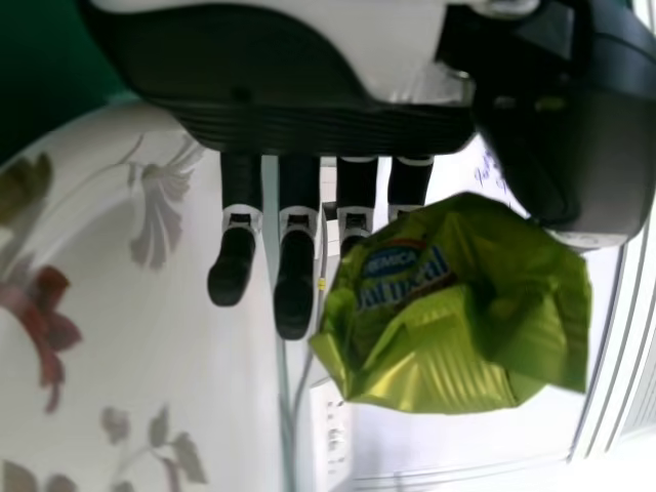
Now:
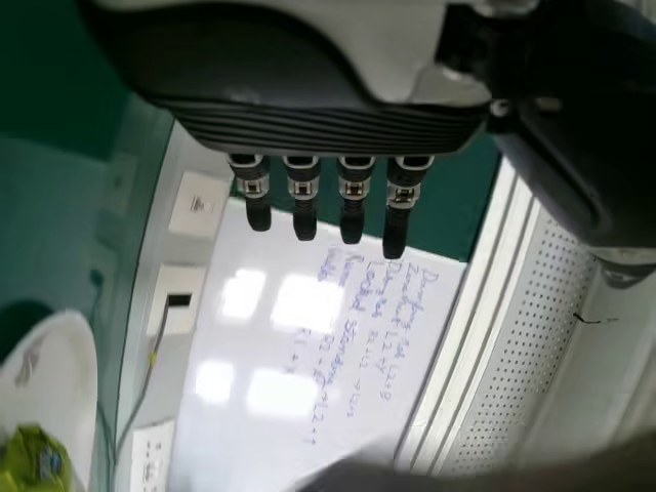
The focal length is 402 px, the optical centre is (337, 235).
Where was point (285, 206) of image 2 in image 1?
hidden
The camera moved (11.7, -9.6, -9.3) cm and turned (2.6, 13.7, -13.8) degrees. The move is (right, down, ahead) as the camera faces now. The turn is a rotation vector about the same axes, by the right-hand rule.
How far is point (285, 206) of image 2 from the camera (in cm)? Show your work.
Match in image 1: hidden, so can't triangulate
Depth: about 52.2 cm
